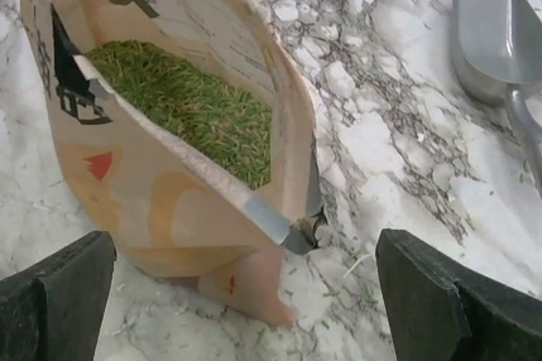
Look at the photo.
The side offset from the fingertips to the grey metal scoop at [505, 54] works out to 22.1 centimetres to the right.
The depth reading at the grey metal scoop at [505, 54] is 43.5 centimetres.
